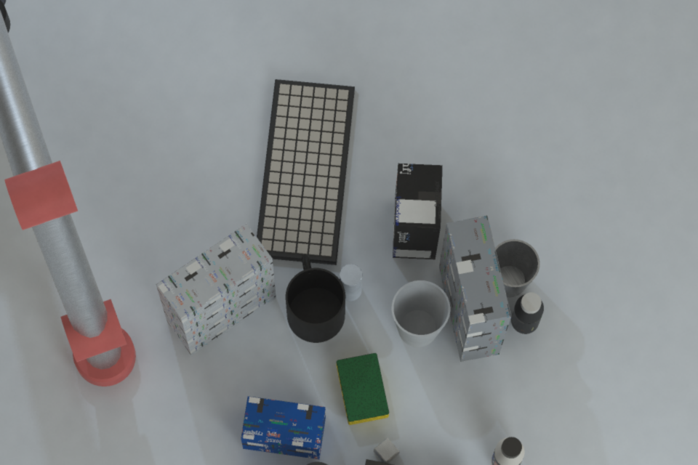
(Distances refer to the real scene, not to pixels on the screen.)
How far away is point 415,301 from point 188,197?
405 millimetres

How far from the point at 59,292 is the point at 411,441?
1.986ft

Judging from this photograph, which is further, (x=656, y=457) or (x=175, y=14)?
(x=175, y=14)

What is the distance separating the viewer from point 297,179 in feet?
10.398

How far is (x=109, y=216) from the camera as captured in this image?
3.165 m

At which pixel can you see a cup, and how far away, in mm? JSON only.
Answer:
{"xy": [420, 312], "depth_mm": 3116}

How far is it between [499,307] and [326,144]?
463 mm

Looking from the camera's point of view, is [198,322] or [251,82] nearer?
[198,322]

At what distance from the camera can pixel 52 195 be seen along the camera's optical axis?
8.649 feet

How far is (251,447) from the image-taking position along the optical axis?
9.955 feet

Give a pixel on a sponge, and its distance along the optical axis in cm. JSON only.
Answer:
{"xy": [362, 389], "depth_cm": 305.2}

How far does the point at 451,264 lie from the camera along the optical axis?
9.730 ft

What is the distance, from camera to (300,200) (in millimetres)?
3158

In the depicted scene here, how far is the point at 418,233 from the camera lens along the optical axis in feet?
9.920

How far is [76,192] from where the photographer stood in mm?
3177

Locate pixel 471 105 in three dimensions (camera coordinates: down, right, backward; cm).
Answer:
(-20.6, 19.9, -322.9)

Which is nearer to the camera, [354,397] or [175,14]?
[354,397]

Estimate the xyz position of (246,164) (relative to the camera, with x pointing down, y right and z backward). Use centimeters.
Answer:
(-10.9, -16.4, -319.4)

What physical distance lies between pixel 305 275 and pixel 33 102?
0.550 meters
